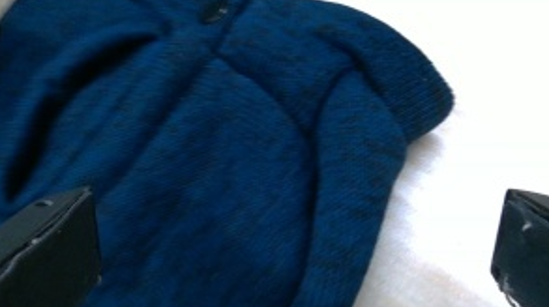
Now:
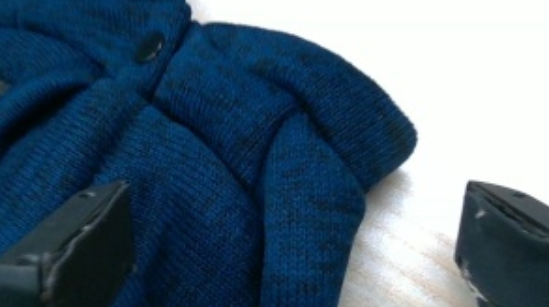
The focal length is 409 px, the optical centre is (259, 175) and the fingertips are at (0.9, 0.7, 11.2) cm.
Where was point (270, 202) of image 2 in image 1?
[328, 143]
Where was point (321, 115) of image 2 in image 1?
[375, 72]
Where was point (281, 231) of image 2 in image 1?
[336, 167]
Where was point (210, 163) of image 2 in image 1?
[274, 109]
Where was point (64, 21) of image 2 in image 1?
out of view
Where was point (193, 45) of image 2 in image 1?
[257, 10]
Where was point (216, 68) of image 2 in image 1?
[280, 29]
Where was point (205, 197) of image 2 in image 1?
[269, 136]
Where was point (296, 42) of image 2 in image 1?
[353, 12]
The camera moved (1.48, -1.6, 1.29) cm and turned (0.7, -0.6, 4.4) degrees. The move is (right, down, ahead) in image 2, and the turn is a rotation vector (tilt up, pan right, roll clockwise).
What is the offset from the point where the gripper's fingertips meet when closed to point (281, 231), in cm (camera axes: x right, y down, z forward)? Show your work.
Same point in image 1: (336, 167)
Lens distortion: small
Without the rotation = (336, 167) rotated by (-0.7, 0.6, -4.4) degrees = (340, 166)
Shift in y = 166 - 231 = -65 px
Pixels from centre = 166 - 175 = -9 px
Depth = (focal length * move down - pixels from centre * move ahead) / shift = (409 * (-1.6) - (-9) * 1.29) / (-65) = (-654.4 - (-11.61)) / (-65) = -642.79 / (-65) = 9.9 cm
Right of the camera = (x - centre x) * depth / focal length = (281 - 259) * 9.9 / 409 = 0.5 cm
Down from the camera = (y - centre y) * depth / focal length = (231 - 175) * 9.9 / 409 = 1.4 cm
From the fingertips = (right, down, depth) - fingertips = (0.5, 1.4, 9.9) - (0.9, 0.7, 11.2) = (-0.4, 0.7, -1.3) cm
Between the fingers? yes
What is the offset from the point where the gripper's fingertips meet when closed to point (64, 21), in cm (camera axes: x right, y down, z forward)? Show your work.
Same point in image 1: out of view, so can't triangulate
Depth ~ 14.5 cm
Right of the camera = (x - centre x) * depth / focal length = (64 - 259) * 14.5 / 409 = -6.9 cm
Down from the camera = (y - centre y) * depth / focal length = (21 - 175) * 14.5 / 409 = -5.5 cm
From the fingertips = (right, down, depth) - fingertips = (-6.9, -5.5, 14.5) - (0.9, 0.7, 11.2) = (-7.8, -6.2, 3.3) cm
Between the fingers? no
